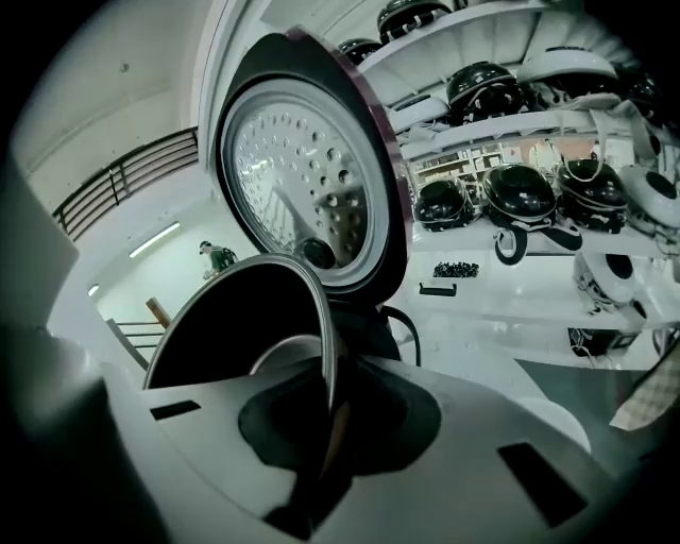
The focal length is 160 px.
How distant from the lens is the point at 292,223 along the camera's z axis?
0.180 m

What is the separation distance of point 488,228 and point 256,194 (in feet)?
2.856

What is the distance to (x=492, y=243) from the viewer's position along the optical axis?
19.68 inches

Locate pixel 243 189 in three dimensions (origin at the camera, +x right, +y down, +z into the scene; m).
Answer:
(-0.138, -0.118, 0.186)

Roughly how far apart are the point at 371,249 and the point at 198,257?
4.218m

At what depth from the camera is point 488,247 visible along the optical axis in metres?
0.514

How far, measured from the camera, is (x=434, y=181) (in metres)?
0.790

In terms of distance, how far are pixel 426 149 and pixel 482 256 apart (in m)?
0.517

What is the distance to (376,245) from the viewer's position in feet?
0.428

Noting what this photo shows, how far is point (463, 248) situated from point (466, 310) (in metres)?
0.274

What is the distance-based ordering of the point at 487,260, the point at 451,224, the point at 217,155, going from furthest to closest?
the point at 451,224
the point at 487,260
the point at 217,155

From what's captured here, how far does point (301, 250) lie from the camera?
20.3cm

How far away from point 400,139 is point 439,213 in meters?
0.394

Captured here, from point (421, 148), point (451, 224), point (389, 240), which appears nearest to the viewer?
point (389, 240)

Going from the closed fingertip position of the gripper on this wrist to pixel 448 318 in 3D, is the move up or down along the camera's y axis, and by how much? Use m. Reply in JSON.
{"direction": "down", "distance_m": 0.127}

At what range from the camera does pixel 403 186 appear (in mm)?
95

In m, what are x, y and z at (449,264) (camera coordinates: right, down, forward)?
(0.527, -0.056, 0.713)

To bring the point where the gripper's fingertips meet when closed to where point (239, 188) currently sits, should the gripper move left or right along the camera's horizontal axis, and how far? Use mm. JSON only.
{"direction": "left", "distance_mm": 143}

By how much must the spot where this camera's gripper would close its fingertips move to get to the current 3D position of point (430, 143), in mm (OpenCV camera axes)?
(326, -535, 342)

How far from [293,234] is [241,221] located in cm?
12.1

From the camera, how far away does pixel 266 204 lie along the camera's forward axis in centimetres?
18.2

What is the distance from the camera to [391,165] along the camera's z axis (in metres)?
0.085

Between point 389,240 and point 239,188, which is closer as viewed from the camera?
point 389,240

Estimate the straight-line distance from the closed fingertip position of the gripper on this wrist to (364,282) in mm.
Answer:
78

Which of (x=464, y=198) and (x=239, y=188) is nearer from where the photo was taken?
(x=239, y=188)

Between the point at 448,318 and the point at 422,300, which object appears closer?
the point at 448,318

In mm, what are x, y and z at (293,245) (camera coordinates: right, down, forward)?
(-67, -39, 208)
